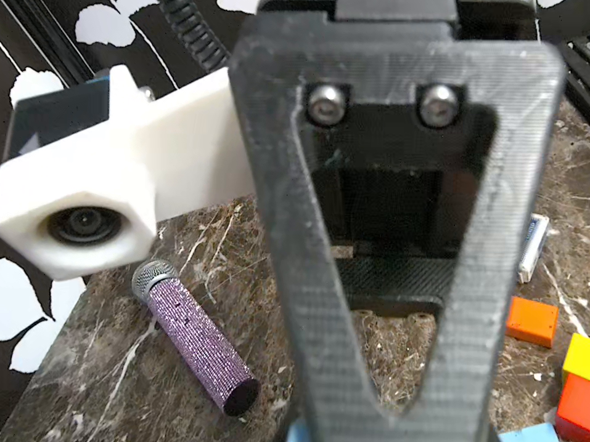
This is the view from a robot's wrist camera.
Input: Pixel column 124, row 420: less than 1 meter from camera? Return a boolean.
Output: True
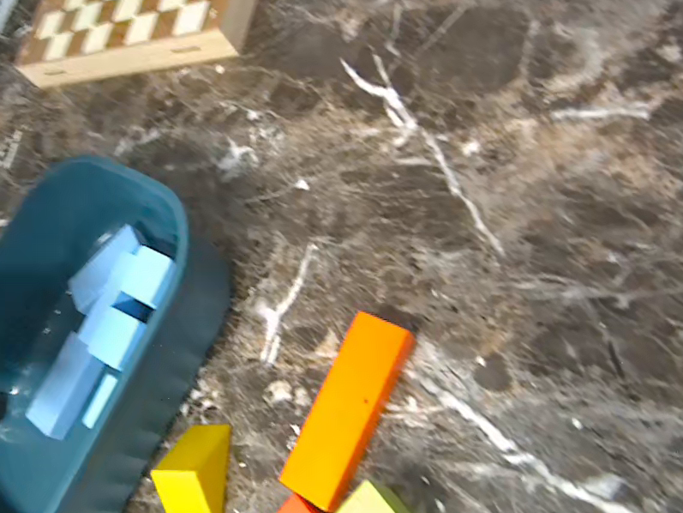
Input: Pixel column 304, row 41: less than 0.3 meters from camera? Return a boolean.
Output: False
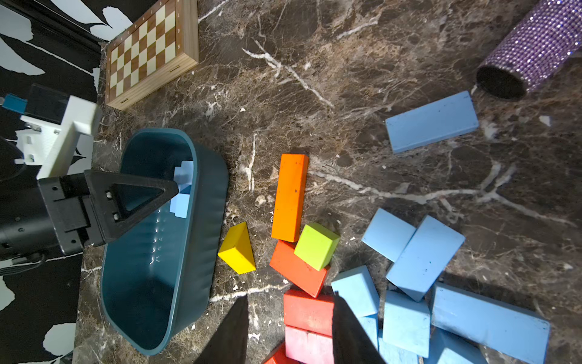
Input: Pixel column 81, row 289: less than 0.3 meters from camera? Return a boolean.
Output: False
